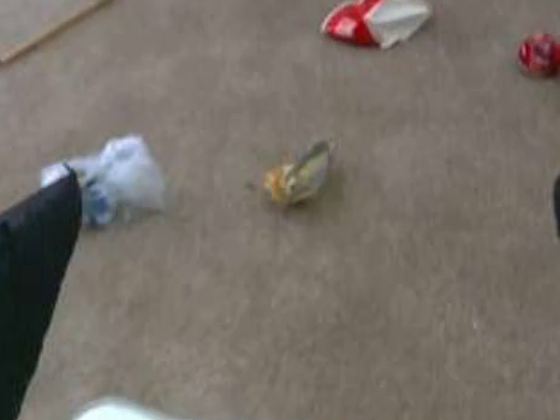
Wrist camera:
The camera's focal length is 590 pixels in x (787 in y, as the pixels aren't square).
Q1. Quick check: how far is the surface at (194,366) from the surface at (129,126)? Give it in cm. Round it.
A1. 37

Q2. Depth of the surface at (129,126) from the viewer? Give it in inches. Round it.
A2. 33

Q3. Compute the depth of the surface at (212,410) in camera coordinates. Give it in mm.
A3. 533

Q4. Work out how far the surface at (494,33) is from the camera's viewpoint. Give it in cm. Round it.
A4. 86

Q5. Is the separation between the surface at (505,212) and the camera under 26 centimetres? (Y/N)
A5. N

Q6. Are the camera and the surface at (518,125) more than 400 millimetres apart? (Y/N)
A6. Y

